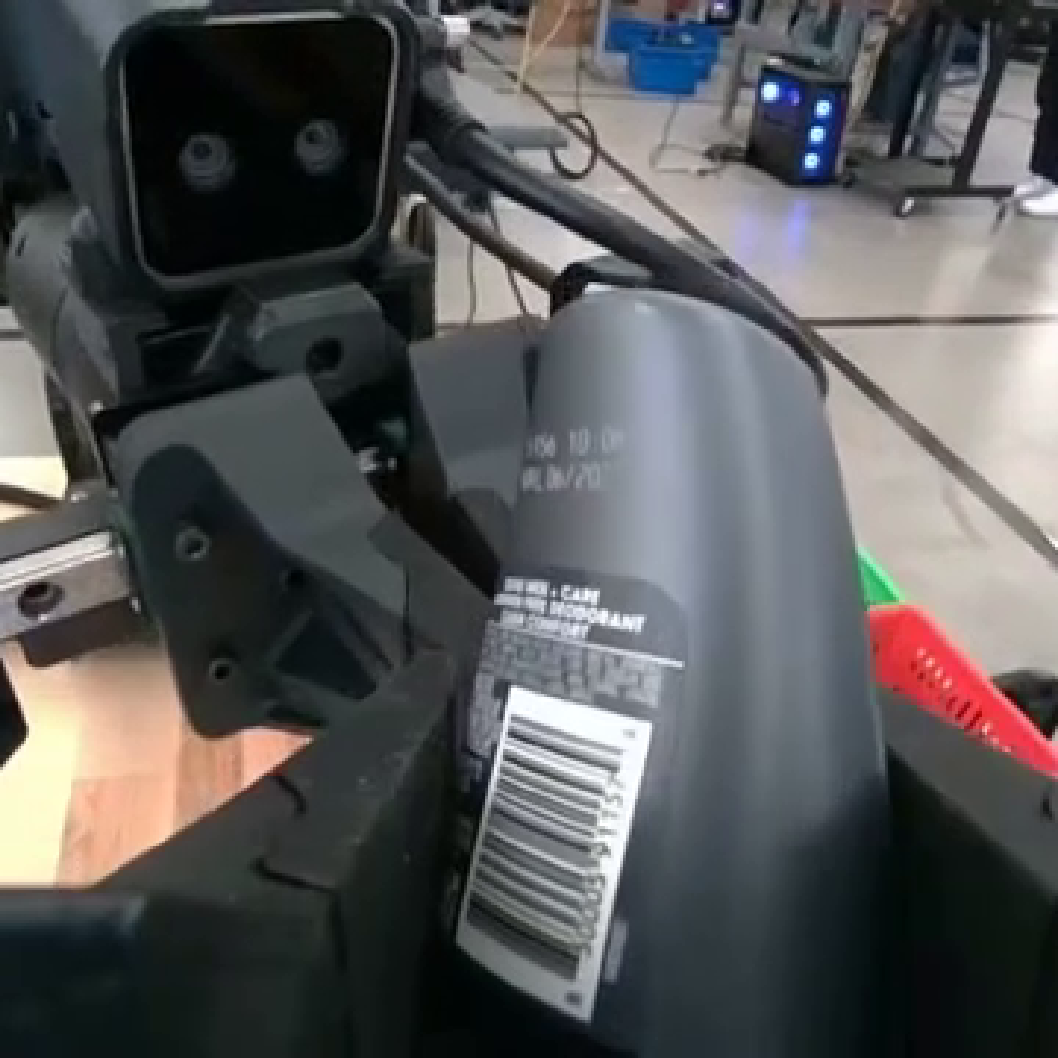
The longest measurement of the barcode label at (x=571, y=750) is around 0.023 meters.
